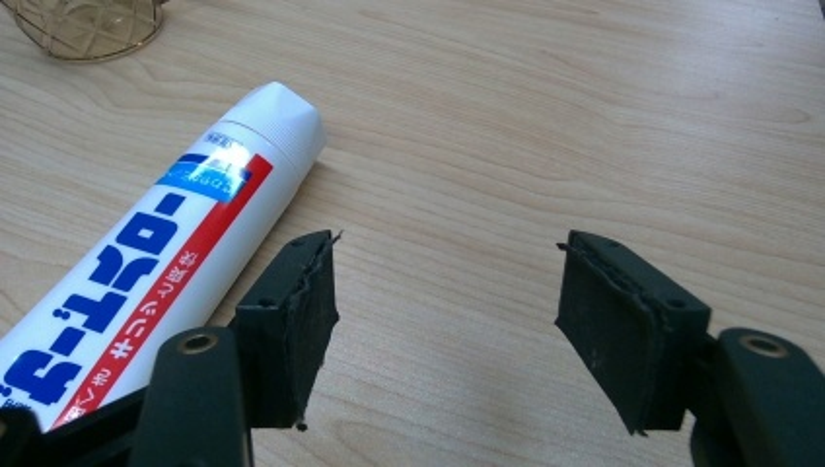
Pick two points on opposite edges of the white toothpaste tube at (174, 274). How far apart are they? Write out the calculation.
Real size ≈ 4.1 cm
Edge pixels: (120, 221), (211, 310)
Size in pixels = √((211 − 120)² + (310 − 221)²) = 127 px
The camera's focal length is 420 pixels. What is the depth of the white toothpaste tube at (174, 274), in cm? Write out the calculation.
Depth = focal length × real size / size in pixels = 420 × 4.1 / 127 = 13.6 cm
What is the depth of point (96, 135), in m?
0.203
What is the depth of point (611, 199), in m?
0.183
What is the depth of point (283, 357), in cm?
6.9
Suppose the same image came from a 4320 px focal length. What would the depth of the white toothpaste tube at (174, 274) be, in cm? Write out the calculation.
Depth = focal length × real size / size in pixels = 4320 × 4.1 / 127 = 139.5 cm
